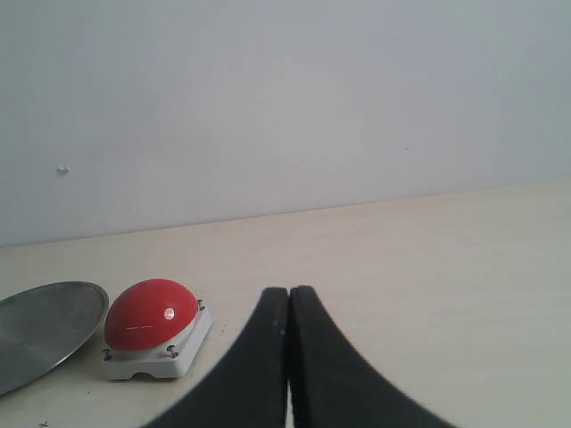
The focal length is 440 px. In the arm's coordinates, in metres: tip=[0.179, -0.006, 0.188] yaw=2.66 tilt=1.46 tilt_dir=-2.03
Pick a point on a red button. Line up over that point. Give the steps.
Red button: pixel (153, 309)
Spot straight below the gripper: below the picture
Gap right in the picture ≈ -0.154 m
Gap up in the picture ≈ 0.229 m
Picture right, in the arm's axes = (cos(yaw), sin(yaw)) = (cos(2.66), sin(2.66)) = (-0.886, 0.463)
Picture up, in the arm's axes = (-sin(yaw), cos(yaw)) = (-0.463, -0.886)
Move = gap right × picture right + gap up × picture up = -0.154 × (-0.886, 0.463) + 0.229 × (-0.463, -0.886) = (0.030, -0.274) m
New position = tip + move = (0.179, -0.006) + (0.030, -0.274) = (0.209, -0.280) m
Length of the move = √(0.030² + (-0.274)²) = 0.276 m
Lined up before moving (within 0.02 m)? 0.276 ≥ 0.02, so no
